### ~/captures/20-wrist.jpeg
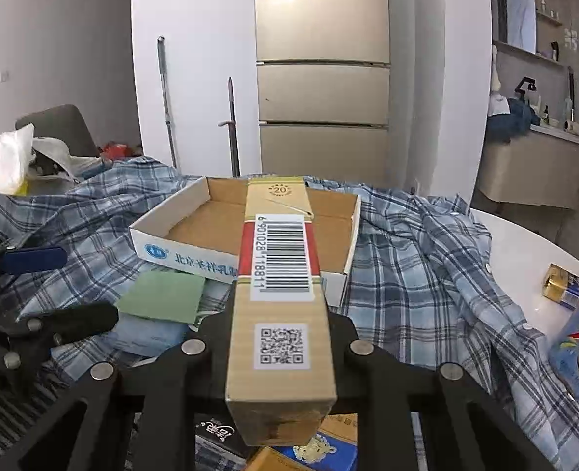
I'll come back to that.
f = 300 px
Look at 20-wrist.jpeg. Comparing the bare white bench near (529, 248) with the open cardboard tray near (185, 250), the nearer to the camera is the open cardboard tray.
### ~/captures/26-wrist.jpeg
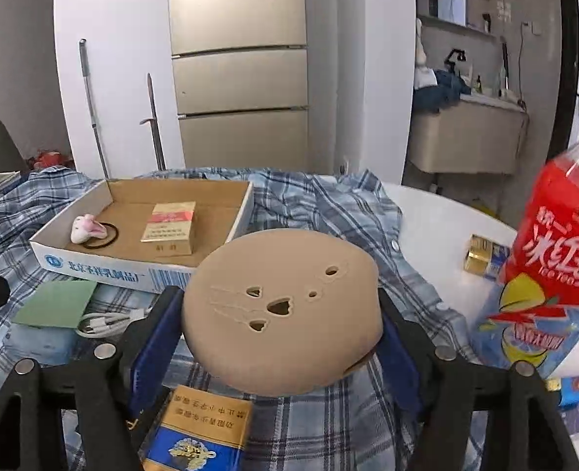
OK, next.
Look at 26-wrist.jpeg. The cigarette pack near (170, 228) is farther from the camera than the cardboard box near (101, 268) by 70 millimetres.
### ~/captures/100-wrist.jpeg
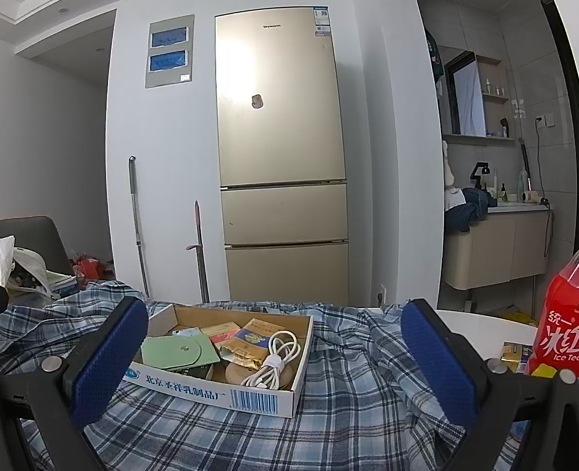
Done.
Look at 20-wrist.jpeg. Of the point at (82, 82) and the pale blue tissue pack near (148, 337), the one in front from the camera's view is the pale blue tissue pack near (148, 337).
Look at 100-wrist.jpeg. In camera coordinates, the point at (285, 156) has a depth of 1204 millimetres.
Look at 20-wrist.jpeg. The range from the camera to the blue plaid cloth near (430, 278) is 298 millimetres.
